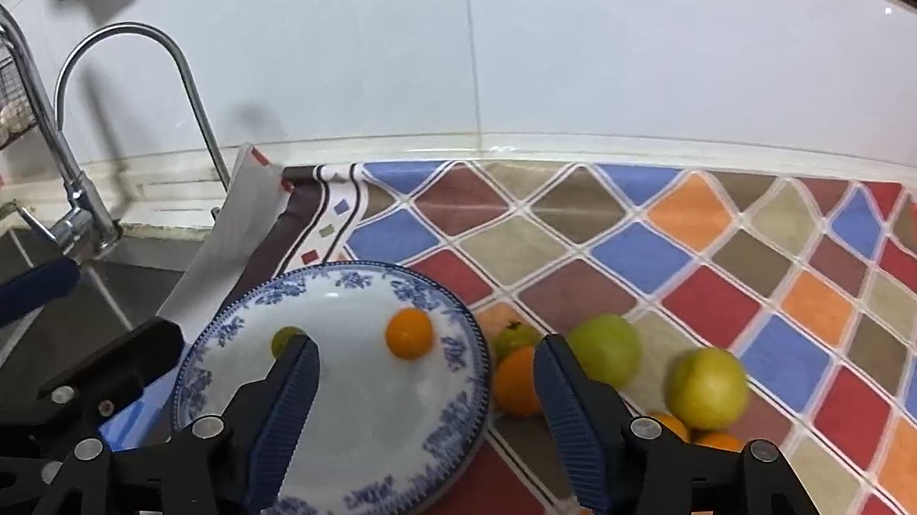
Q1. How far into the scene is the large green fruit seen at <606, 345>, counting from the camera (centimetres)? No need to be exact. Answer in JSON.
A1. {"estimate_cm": 22}

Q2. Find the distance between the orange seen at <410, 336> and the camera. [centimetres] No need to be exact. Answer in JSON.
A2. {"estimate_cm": 27}

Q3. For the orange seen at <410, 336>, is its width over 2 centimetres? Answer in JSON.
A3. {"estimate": true}

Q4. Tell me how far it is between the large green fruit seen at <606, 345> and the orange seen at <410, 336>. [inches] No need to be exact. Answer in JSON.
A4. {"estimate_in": 5}

